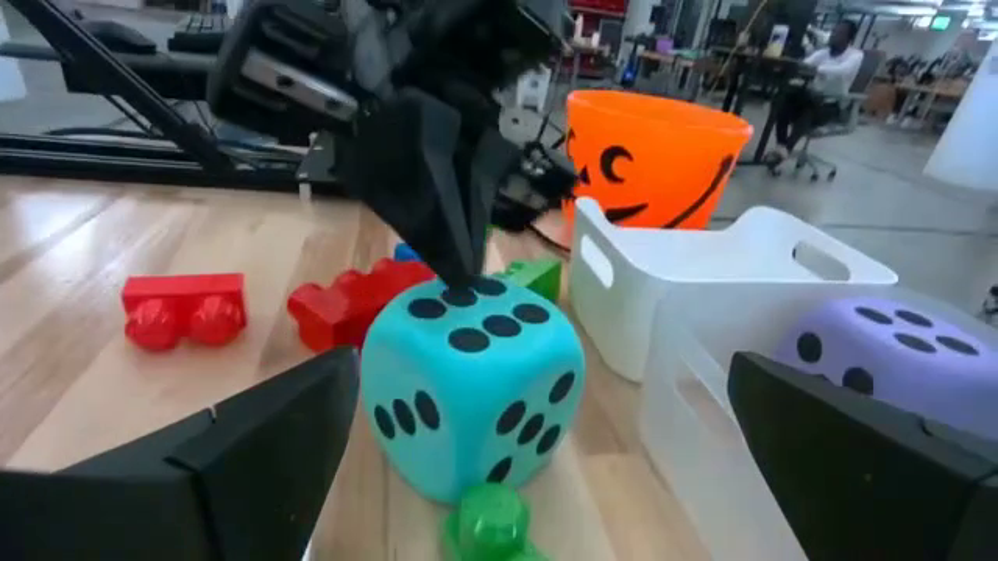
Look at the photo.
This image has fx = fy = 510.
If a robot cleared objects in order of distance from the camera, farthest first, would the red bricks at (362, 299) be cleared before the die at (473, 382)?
Yes

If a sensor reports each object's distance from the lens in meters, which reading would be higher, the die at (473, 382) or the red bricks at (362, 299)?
The red bricks

